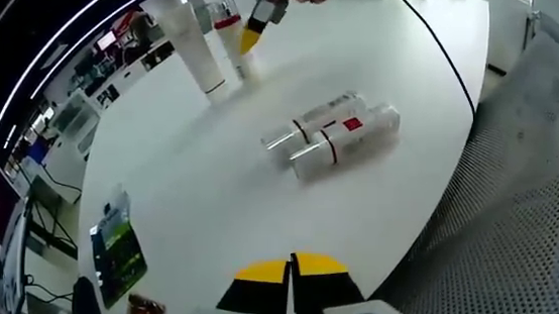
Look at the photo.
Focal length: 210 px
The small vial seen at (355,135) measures 3.4 centimeters across.
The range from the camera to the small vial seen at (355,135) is 18.9 centimeters.
